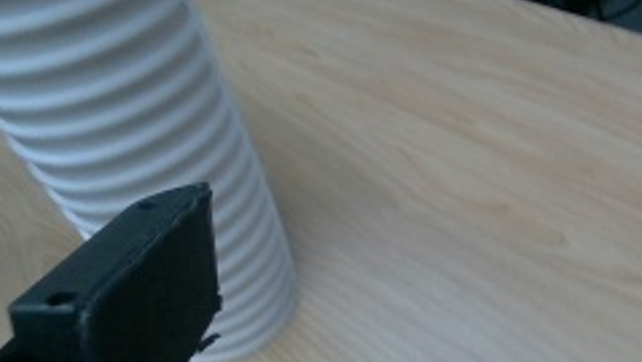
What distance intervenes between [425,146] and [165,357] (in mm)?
365

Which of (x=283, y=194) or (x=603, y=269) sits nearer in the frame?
(x=603, y=269)

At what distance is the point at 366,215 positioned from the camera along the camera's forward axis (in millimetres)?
383

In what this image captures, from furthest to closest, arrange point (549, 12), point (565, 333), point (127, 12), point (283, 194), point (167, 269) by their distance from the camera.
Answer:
point (549, 12) > point (283, 194) > point (565, 333) > point (127, 12) > point (167, 269)

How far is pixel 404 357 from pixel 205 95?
165 millimetres

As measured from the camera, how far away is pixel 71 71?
21.3cm

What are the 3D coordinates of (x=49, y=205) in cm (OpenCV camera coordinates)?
(-19.6, 1.8, 45.1)

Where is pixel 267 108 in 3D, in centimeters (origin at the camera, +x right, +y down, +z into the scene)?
(-4.3, -6.0, 49.8)

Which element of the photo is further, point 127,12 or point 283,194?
point 283,194

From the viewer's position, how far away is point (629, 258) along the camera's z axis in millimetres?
317

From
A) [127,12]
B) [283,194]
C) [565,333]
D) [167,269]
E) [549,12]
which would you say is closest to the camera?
[167,269]

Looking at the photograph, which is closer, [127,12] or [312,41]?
[127,12]

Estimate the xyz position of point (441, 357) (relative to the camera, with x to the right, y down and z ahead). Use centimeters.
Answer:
(6.3, 9.2, 29.5)

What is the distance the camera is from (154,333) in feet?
0.244

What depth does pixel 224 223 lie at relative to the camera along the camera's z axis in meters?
0.271

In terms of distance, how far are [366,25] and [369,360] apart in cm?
37.5

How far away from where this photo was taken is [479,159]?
40.3 centimetres

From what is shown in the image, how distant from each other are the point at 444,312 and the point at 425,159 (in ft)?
0.434

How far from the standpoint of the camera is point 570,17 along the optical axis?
0.530m

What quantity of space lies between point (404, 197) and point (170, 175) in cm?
18.6

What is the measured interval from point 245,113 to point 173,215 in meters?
0.424

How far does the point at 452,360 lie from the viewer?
0.293m

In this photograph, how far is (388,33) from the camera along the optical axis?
0.563 meters
